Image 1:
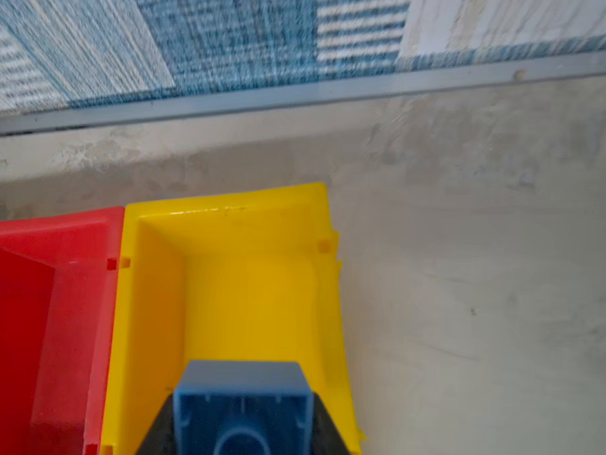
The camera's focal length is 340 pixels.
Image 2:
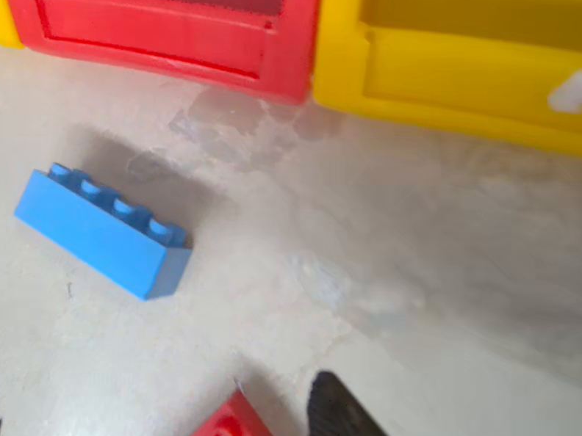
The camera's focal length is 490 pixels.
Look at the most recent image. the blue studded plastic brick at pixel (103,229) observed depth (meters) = 0.176
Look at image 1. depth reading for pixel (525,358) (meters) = 0.235
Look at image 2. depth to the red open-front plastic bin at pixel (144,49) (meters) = 0.176
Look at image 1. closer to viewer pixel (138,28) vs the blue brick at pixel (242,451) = blue brick at pixel (242,451)
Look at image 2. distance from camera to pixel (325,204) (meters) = 0.201
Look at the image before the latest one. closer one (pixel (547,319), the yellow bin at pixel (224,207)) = yellow bin at pixel (224,207)
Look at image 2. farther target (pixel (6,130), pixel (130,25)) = pixel (6,130)
